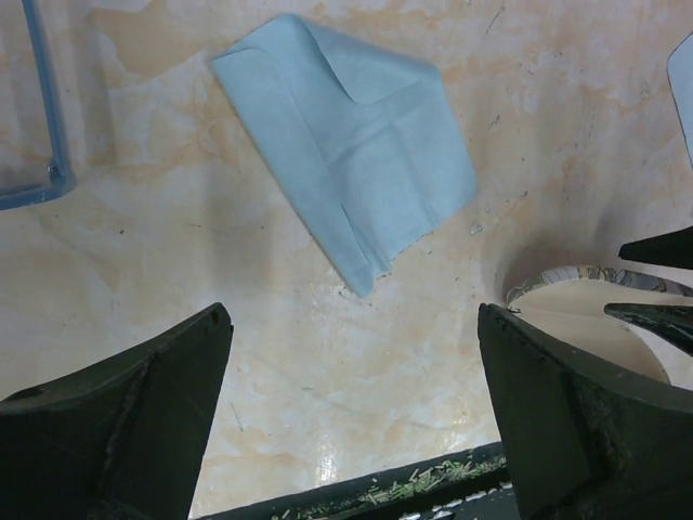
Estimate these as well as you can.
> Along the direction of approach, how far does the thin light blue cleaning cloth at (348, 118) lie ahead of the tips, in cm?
about 11 cm
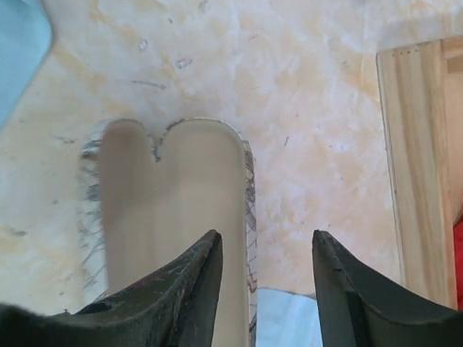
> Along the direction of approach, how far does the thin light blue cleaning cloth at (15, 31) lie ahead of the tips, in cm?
about 9 cm
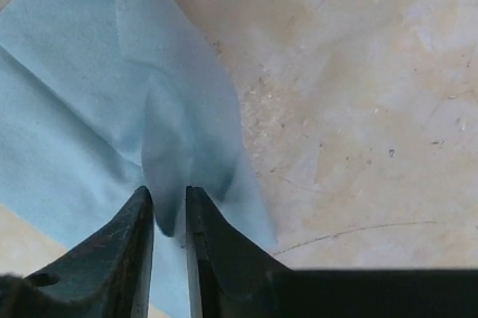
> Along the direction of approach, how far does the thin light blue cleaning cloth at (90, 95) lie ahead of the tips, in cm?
about 3 cm
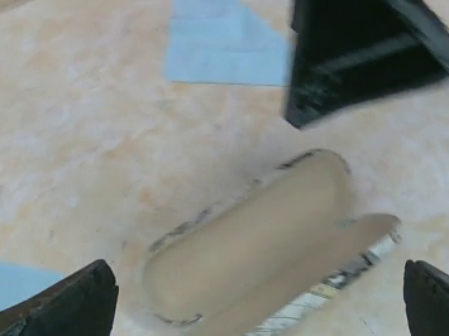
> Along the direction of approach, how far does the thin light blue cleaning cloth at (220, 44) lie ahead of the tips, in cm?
about 32 cm
